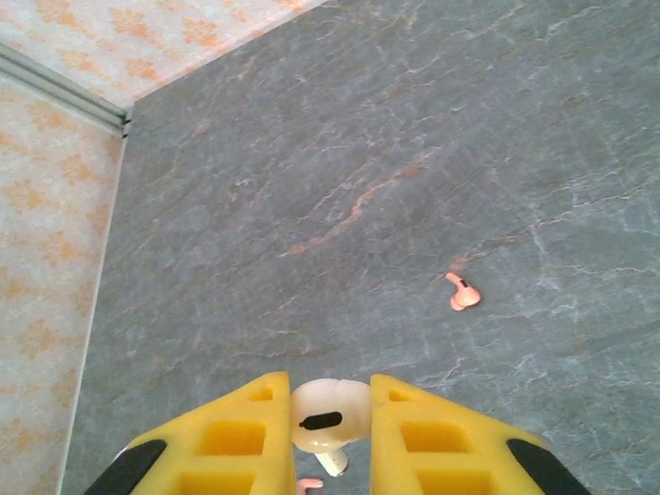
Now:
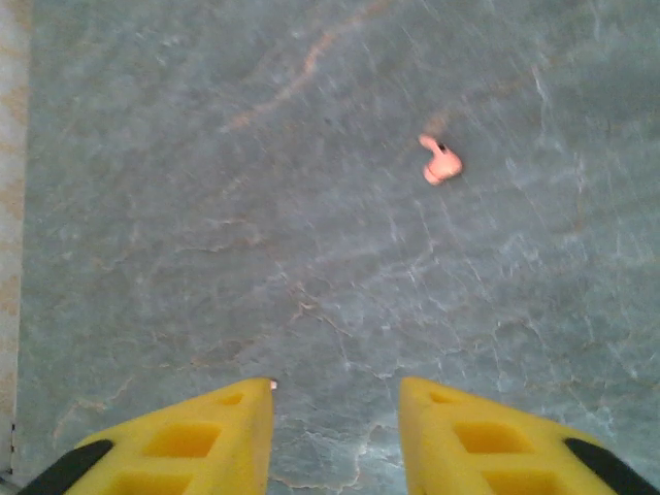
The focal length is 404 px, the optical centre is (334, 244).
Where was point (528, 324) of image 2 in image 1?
[543, 432]
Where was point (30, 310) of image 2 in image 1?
[88, 403]
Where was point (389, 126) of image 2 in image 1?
[420, 262]
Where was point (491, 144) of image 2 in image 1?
[502, 282]
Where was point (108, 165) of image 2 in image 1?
[178, 277]
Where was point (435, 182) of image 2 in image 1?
[459, 309]
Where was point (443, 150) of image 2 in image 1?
[465, 284]
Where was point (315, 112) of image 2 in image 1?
[360, 247]
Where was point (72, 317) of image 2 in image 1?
[129, 411]
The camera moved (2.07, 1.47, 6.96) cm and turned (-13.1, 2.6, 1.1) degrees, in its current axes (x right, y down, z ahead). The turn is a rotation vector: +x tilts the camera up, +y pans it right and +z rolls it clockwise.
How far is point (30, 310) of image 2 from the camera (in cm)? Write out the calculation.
Match in image 1: (88, 403)
Lens distortion: small
Corrected for the turn = (88, 403) rotated by (13.1, -2.6, -1.1) degrees = (81, 311)
Disparity in x = 81 - 30 = 51 px
Pixels from centre = 81 - 334 = -253 px
Depth = (focal length * move right - pixels from centre * move ahead) / disparity = (404 * 2.07 - (-253) * 6.96) / 51 = (836.28 - (-1760.88)) / 51 = 2597.16 / 51 = 50.9 cm
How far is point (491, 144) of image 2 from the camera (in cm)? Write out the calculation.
Match in image 1: (502, 282)
Lens distortion: small
Corrected for the turn = (502, 282) rotated by (13.1, -2.6, -1.1) degrees = (481, 186)
Disparity in y = 186 - 144 = 42 px
Pixels from centre = 186 - 244 = -58 px
Depth = (focal length * move down - pixels from centre * move ahead) / disparity = (404 * 1.47 - (-58) * 6.96) / 42 = (593.88 - (-403.68)) / 42 = 997.56 / 42 = 23.8 cm
